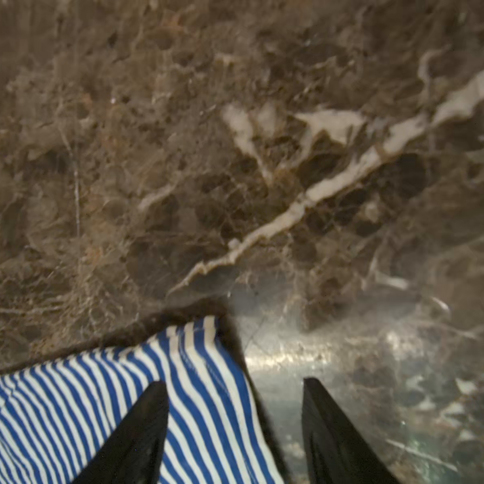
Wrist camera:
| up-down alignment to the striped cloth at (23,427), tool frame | 9.0 centimeters down |
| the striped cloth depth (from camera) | 17.4 centimeters |
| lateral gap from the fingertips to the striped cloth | 13.6 centimeters left |
